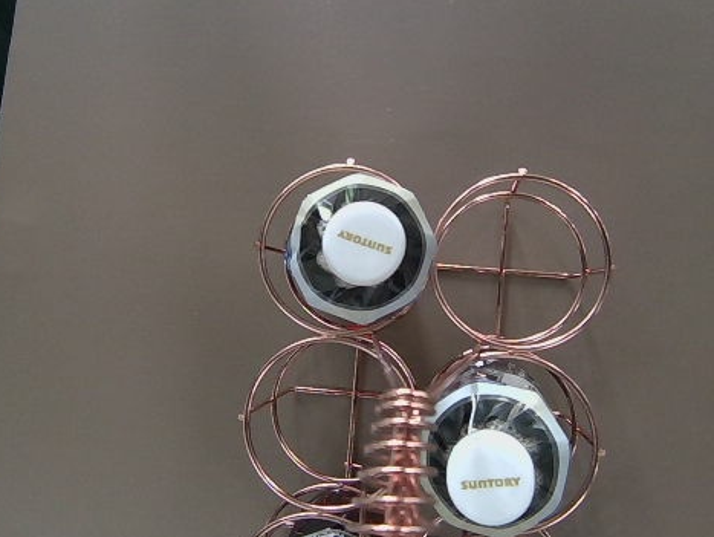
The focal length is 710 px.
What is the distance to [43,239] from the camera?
1.634 feet

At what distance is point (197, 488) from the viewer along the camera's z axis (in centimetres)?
47.5

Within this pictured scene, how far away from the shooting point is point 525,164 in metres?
0.460

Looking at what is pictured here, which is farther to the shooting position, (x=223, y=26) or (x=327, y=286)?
(x=223, y=26)

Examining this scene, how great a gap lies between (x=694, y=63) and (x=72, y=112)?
0.419 meters

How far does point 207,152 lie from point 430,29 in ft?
0.564

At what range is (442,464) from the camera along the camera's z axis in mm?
271

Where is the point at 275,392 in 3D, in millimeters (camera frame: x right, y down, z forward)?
(-54, 82, 472)

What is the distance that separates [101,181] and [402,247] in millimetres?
306

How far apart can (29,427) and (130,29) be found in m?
0.287

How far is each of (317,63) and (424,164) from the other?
0.332ft

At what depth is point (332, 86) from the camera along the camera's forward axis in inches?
18.86

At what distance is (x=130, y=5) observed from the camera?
50.0cm

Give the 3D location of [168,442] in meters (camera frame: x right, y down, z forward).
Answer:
(-0.127, 0.117, 0.480)

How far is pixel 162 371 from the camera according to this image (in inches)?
19.01

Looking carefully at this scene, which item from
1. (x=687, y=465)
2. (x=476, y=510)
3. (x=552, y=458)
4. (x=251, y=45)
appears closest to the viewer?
(x=476, y=510)

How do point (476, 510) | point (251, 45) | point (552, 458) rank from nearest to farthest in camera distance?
point (476, 510), point (552, 458), point (251, 45)

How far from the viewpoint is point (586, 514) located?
1.455ft

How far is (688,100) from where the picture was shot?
450 millimetres

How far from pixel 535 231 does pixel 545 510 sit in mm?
220

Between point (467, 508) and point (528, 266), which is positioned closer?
point (467, 508)

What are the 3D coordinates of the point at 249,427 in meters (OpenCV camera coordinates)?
(-0.071, 0.106, 0.473)

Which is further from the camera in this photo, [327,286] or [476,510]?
[327,286]
